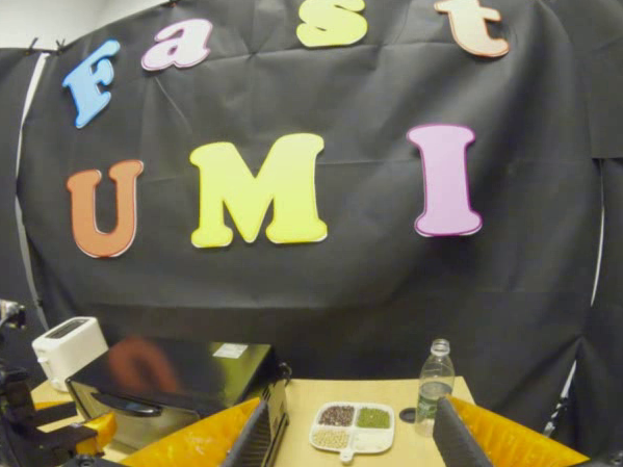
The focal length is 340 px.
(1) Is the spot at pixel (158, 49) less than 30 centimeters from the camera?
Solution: No
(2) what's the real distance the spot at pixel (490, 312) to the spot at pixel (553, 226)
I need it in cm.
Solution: A straight line from the spot at pixel (490, 312) to the spot at pixel (553, 226) would be 30.1 centimeters long.
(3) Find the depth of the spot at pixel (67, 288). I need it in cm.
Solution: From the viewpoint of this photo, the spot at pixel (67, 288) is 87.8 centimeters away.
